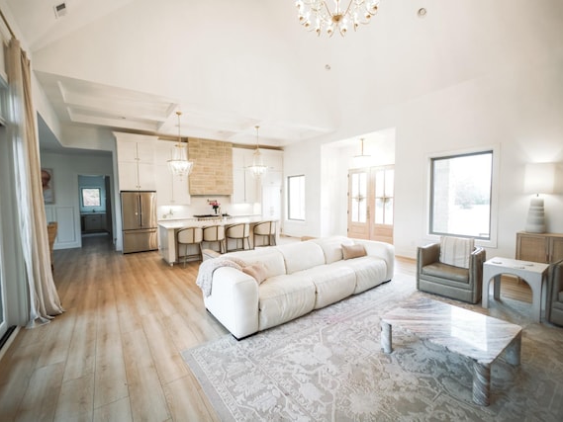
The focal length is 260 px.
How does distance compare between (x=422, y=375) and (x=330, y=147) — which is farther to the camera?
(x=330, y=147)

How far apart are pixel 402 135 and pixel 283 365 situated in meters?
5.48

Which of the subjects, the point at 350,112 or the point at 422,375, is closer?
the point at 422,375

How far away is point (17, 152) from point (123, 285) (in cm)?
244

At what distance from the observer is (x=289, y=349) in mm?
2466

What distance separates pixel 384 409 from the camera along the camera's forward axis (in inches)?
69.2

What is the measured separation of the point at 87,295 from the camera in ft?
12.9

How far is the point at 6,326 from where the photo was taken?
110 inches

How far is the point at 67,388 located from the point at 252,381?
143 cm

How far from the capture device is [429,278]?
3743 mm

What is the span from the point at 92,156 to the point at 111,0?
20.1 feet

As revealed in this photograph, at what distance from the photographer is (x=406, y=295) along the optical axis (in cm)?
372

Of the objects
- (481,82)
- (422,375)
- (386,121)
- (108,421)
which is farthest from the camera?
(386,121)

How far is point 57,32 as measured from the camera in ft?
11.2

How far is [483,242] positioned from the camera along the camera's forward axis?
4.72m

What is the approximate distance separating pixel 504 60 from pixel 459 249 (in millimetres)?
3263

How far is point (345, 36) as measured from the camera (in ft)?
16.6

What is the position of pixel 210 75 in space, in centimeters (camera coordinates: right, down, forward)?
(-141, -268, 507)

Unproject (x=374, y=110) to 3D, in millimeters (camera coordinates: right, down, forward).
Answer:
(2312, -2503, 6313)

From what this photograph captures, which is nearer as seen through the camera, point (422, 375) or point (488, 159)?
point (422, 375)

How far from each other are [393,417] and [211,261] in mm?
2325

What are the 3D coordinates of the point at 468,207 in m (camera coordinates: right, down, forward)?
(3.73, -0.08, 5.04)

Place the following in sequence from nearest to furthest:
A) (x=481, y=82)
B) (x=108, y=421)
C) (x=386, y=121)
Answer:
(x=108, y=421) → (x=481, y=82) → (x=386, y=121)
